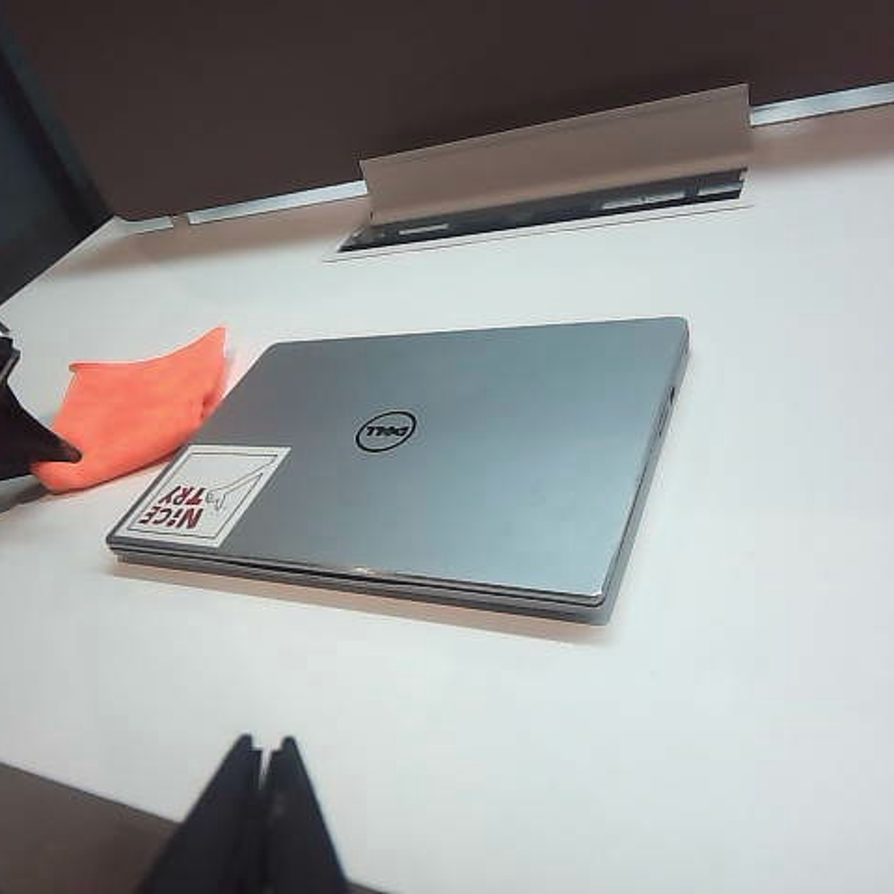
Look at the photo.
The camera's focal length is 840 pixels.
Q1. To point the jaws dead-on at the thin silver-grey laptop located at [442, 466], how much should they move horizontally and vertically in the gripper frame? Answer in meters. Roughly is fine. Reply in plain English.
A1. The alignment correction needed for the thin silver-grey laptop located at [442, 466] in the gripper's frame is 0.06 m to the right and 0.18 m down.

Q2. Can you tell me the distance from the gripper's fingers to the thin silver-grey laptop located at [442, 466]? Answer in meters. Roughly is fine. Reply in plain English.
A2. Straight-line range from the fingertips to the thin silver-grey laptop located at [442, 466]: 0.40 m.

